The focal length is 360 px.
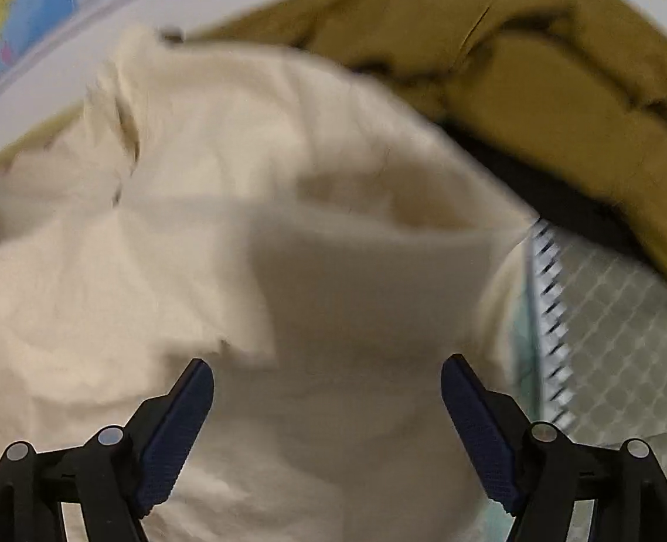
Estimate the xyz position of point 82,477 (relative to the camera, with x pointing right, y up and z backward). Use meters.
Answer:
(-0.051, -0.042, -0.051)

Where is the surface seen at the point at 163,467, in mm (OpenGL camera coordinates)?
(-40, -46, -69)

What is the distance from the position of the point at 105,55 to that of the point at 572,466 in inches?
18.42

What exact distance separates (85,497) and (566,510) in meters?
0.09

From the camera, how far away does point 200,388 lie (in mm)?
96

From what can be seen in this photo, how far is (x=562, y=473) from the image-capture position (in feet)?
0.18

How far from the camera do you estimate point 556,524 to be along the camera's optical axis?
0.142 ft

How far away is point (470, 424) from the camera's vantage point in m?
0.08

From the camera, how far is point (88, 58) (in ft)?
0.94

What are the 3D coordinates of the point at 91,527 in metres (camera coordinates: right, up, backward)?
(-0.042, -0.045, -0.040)

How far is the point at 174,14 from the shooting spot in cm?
25.6

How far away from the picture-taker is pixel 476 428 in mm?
81

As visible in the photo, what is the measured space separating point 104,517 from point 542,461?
8.7 centimetres

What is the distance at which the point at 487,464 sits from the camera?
0.238 ft

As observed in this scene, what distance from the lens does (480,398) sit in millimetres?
83
